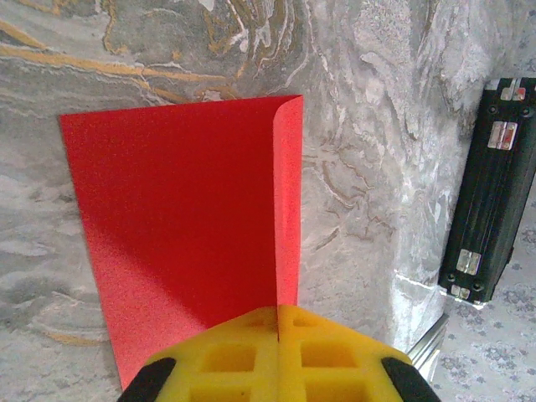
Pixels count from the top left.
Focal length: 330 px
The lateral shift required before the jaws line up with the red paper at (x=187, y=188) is 1.2 in left.
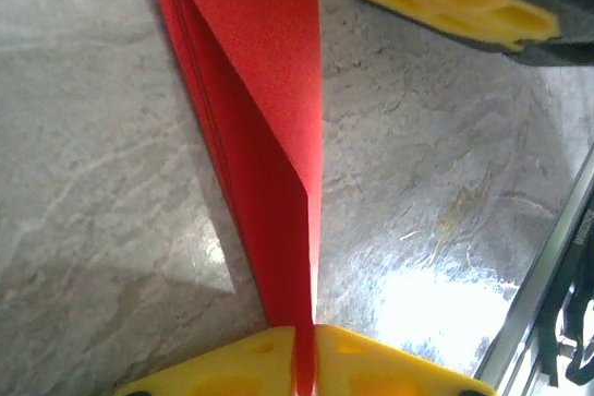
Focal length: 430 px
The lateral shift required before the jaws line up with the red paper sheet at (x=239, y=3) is 0.5 in left.
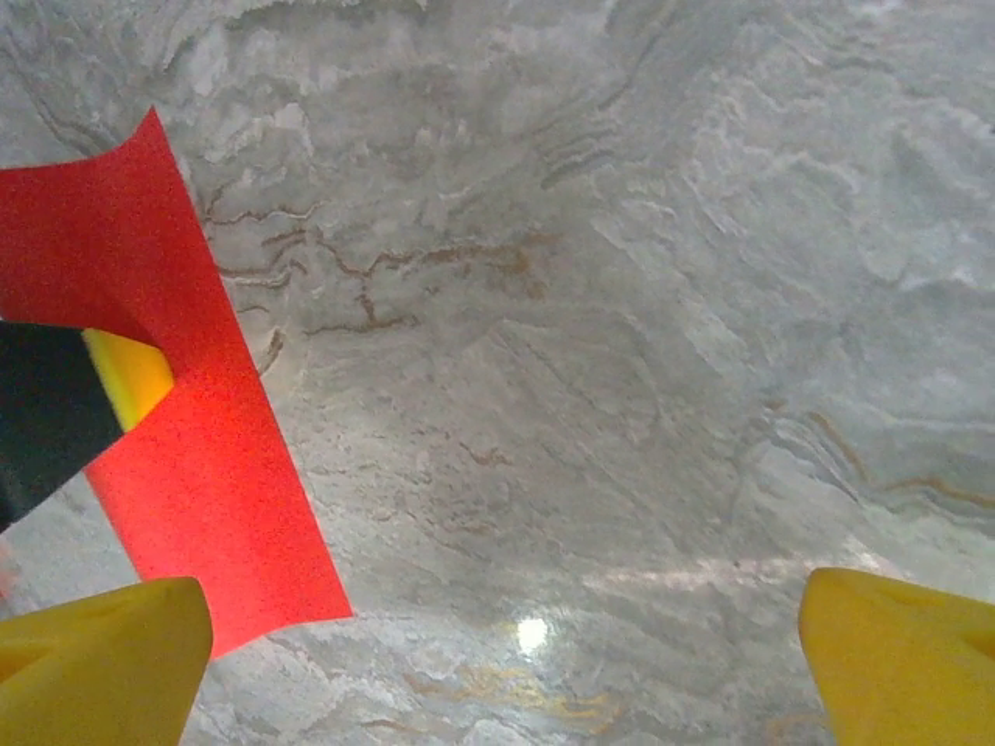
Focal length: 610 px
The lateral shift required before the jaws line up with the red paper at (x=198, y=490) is 4.8 in left.
